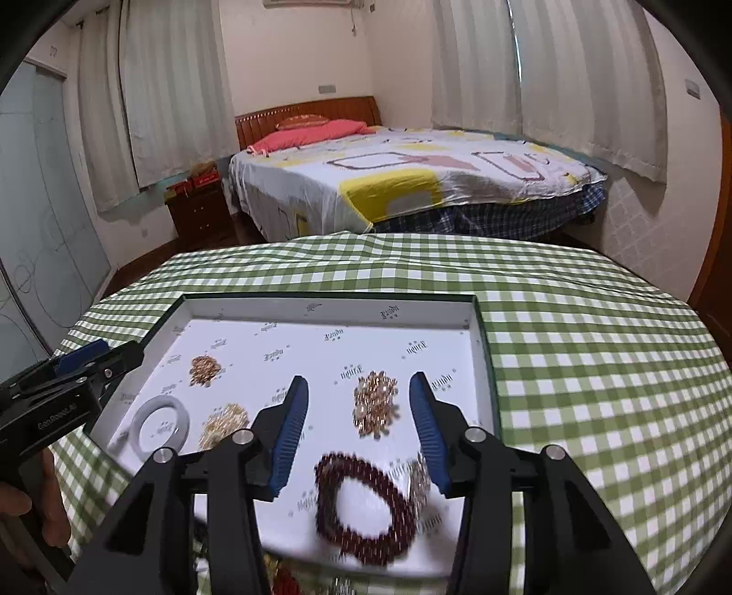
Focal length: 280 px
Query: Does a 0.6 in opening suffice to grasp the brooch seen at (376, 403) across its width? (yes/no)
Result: no
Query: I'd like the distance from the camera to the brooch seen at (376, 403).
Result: approx. 0.198 m
